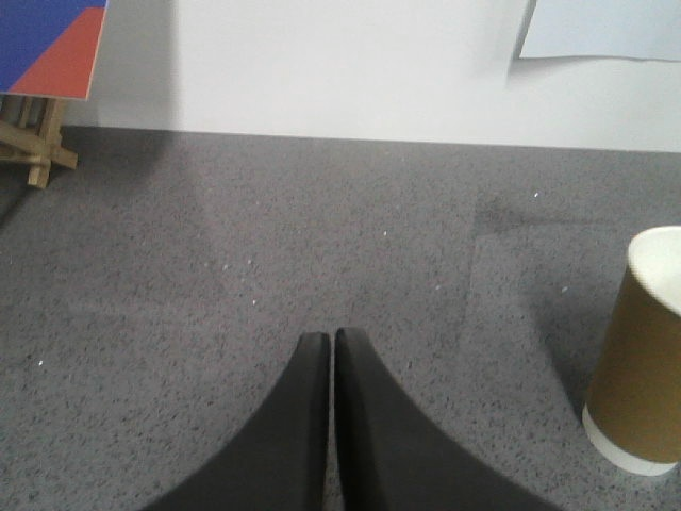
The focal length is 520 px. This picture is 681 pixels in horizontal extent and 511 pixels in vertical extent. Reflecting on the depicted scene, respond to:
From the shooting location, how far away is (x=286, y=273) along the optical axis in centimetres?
44.4

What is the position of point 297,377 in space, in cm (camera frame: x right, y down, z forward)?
(-0.5, 2.6, 9.4)

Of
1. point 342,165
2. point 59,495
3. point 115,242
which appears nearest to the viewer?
point 59,495

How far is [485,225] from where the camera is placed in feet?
1.697

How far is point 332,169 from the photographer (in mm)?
597

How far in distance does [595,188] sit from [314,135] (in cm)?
33.5

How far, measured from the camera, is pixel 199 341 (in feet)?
1.267

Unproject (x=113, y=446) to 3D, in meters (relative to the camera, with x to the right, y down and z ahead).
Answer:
(-0.128, 0.128, 0.316)

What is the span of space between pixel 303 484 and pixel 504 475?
28.5cm

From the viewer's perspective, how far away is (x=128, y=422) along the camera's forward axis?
1.082 ft

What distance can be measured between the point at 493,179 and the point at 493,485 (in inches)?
22.05

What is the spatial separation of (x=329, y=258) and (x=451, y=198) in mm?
170

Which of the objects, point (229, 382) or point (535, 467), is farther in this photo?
point (229, 382)

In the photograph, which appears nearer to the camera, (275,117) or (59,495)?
(59,495)

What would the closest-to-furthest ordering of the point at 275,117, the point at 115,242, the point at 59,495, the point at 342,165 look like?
the point at 59,495
the point at 115,242
the point at 342,165
the point at 275,117

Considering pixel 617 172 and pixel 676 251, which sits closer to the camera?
pixel 676 251

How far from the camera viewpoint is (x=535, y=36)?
23.00 inches

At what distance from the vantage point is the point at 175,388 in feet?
1.153

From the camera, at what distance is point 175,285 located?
0.436 m

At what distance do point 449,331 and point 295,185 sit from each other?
0.246 metres

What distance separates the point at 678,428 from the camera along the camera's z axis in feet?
0.937

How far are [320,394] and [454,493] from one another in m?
0.033

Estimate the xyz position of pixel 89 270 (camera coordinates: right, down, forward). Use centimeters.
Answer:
(-20.3, 3.4, 45.0)
